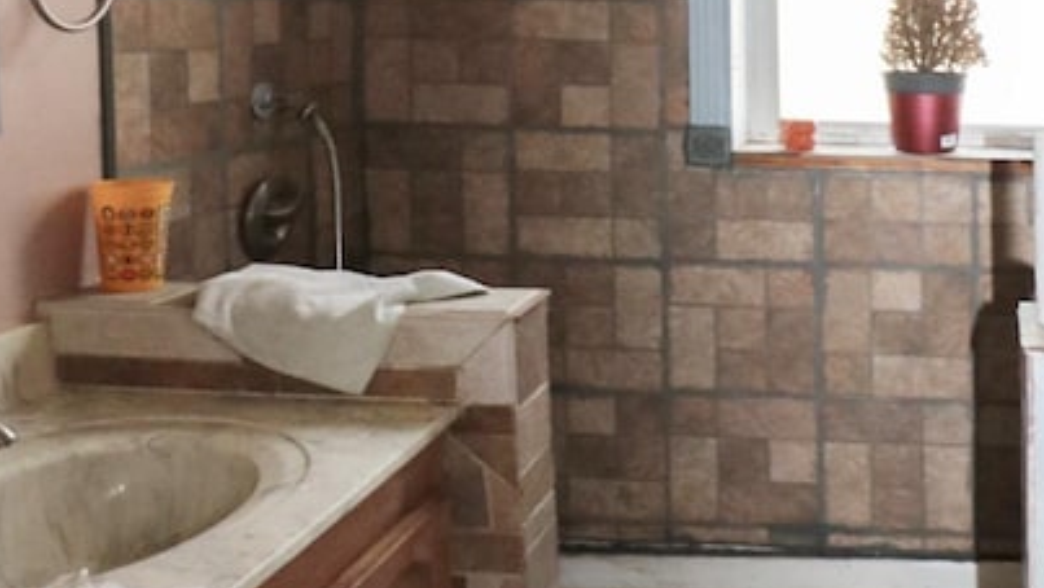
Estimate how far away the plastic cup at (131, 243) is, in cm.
293.9
